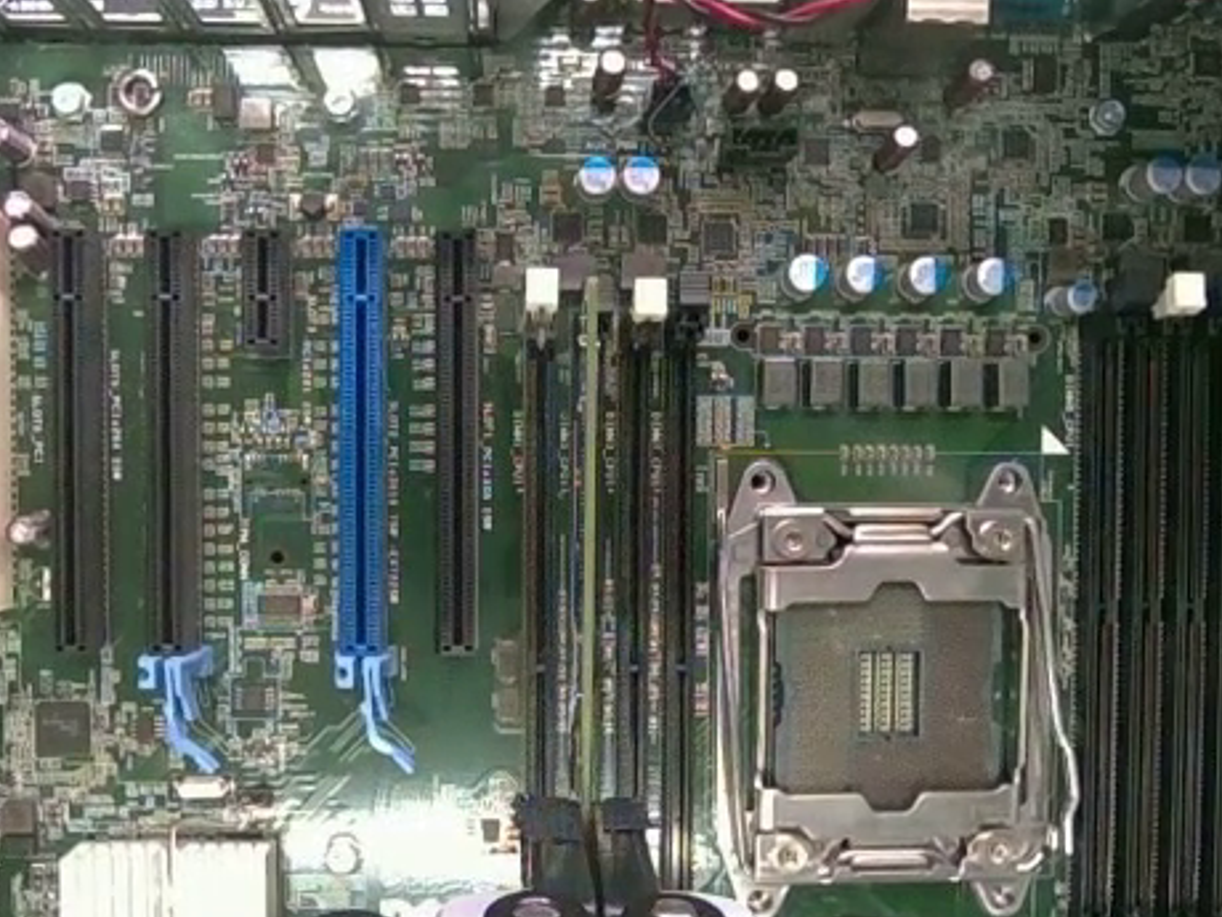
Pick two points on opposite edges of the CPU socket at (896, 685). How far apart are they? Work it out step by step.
True span: about 8.3 cm
Opposite edges: (896, 506), (896, 878)
Apparent span = 878 - 506 = 372 px
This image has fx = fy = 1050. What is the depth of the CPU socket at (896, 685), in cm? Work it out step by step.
Distance = focal length * true span / apparent span = 1050 * 8.3 / 372 = 23.4 cm
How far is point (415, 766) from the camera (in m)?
0.234
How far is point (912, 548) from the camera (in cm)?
23.0
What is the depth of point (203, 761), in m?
0.215
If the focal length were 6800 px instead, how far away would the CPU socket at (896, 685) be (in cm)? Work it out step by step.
Distance = focal length * true span / apparent span = 6800 * 8.3 / 372 = 151.7 cm
